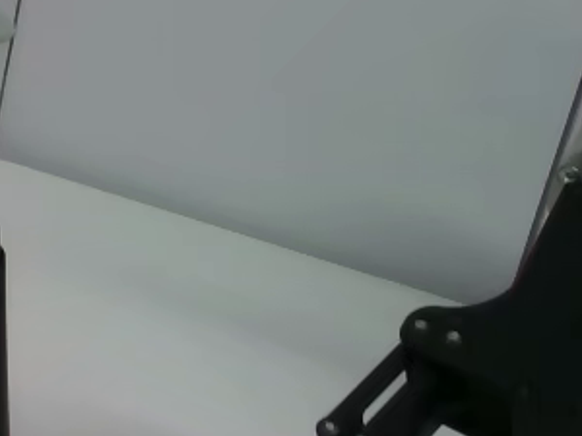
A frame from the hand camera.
Along the camera's viewing axis, point column 32, row 181 is 79 cm out.
In camera coordinates, point column 394, row 227 has a depth of 79 cm.
Of point column 198, row 76 and point column 146, row 281, the more distant from the viewpoint is point column 198, row 76.
